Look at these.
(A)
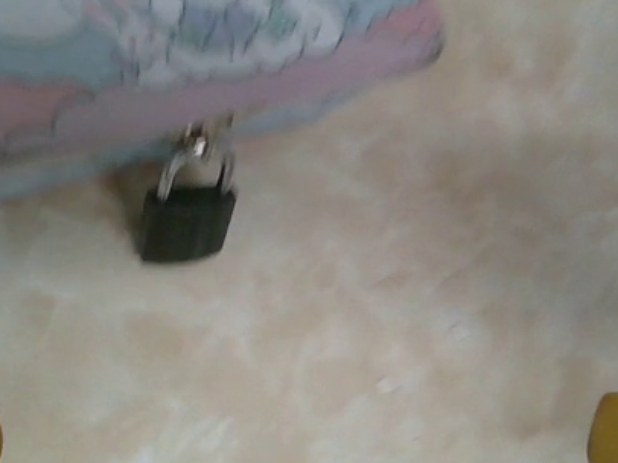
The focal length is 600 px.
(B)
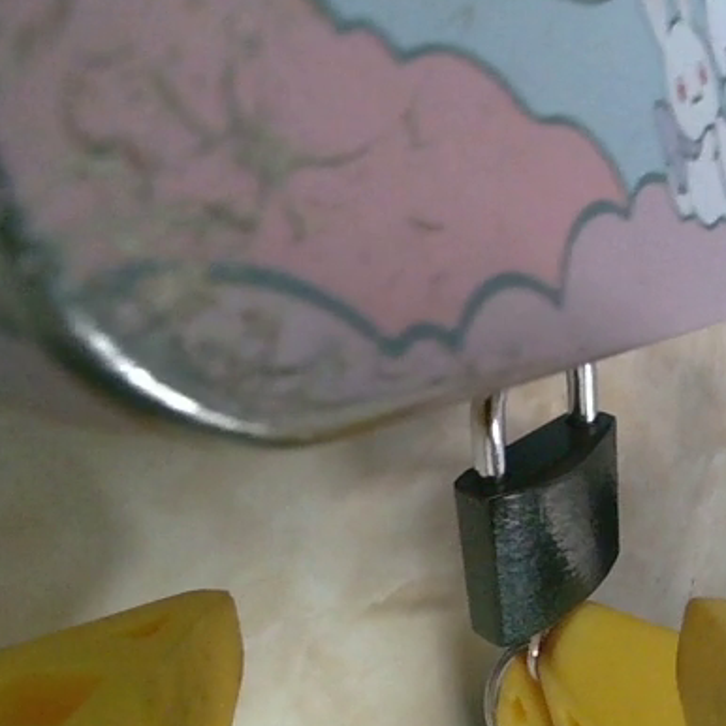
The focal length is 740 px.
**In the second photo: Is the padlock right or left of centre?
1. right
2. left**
1

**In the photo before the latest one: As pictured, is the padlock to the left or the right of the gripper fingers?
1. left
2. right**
1

